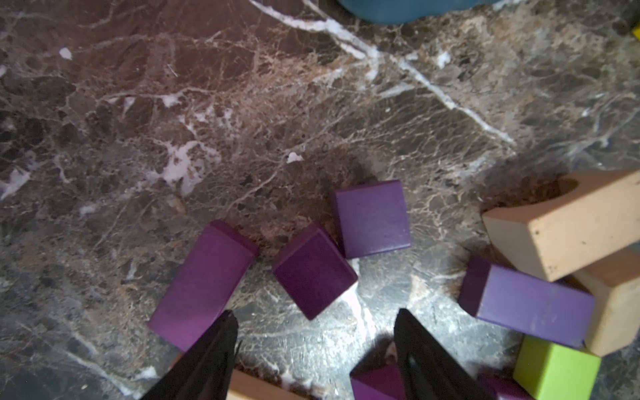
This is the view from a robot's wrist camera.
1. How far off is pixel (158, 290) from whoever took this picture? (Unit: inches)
Close to 5.0 in.
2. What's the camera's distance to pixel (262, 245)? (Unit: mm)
It's 128 mm away.
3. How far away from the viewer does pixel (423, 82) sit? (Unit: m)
About 0.129 m from the camera.
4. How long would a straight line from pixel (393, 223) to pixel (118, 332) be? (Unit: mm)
Somewhere around 161 mm.
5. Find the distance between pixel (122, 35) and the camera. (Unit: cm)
Maybe 12.4 cm.
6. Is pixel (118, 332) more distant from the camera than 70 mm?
Yes.
